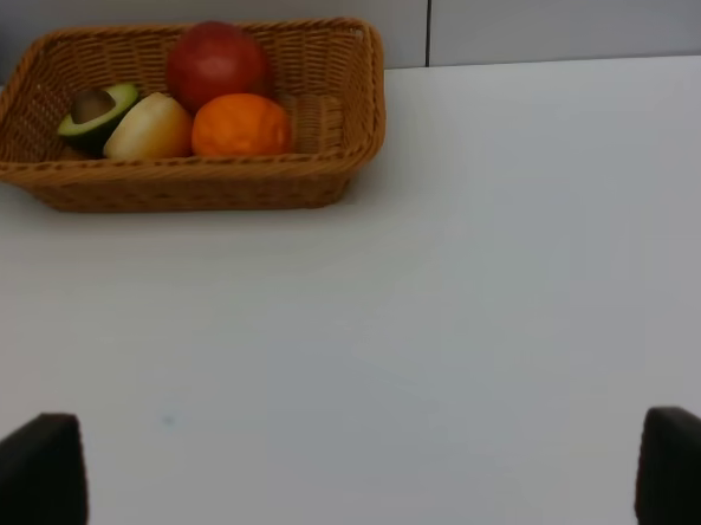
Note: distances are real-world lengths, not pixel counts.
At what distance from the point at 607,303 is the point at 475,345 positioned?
0.09 meters

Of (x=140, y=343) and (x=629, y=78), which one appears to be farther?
(x=629, y=78)

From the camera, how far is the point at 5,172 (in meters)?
0.47

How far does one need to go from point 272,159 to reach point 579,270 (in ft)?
0.71

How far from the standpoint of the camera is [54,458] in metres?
0.11

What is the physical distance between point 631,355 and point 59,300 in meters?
0.37

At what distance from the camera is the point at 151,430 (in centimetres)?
40.9

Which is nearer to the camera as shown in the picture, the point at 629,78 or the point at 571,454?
the point at 571,454

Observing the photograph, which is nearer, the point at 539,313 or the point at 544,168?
the point at 539,313

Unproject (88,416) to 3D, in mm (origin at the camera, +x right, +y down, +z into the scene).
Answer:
(-154, 90, 418)

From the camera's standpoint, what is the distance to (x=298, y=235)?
1.695 ft

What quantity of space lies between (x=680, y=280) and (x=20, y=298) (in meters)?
0.44

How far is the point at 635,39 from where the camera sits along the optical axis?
649 mm

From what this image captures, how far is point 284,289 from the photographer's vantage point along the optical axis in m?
0.48

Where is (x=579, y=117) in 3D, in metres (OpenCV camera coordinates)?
(0.190, -0.120, 0.599)

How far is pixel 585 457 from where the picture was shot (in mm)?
386

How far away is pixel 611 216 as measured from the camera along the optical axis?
514 millimetres

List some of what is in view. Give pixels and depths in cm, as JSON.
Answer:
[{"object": "light tan basket", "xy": [355, 109], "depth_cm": 56.6}]
